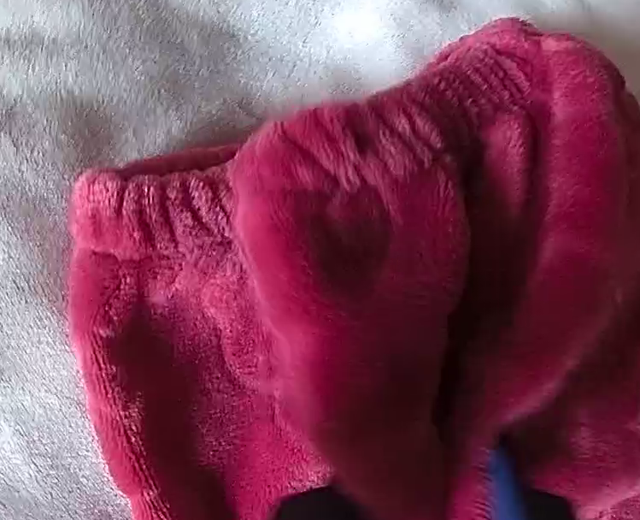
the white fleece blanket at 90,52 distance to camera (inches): 7.1
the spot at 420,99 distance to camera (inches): 4.8
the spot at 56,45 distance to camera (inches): 6.9
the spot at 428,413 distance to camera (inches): 4.3
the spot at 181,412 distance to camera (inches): 6.5
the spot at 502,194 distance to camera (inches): 4.7
